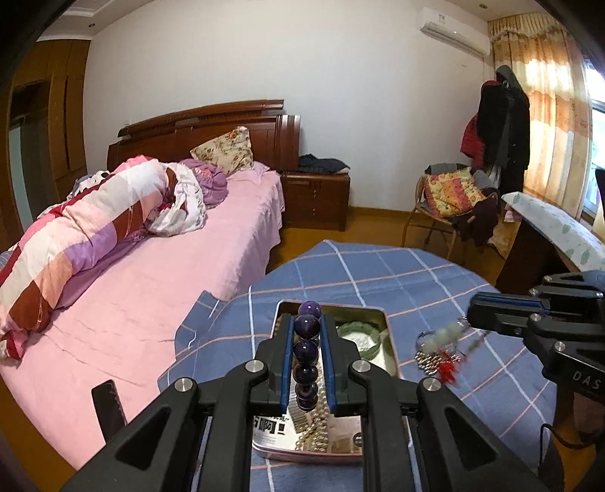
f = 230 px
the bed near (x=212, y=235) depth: 86cm
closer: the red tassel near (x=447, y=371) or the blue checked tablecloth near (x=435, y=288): The red tassel
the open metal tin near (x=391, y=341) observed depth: 26cm
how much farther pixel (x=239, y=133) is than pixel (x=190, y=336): 111cm
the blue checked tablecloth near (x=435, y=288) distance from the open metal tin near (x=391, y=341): 22cm
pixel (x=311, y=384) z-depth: 12cm
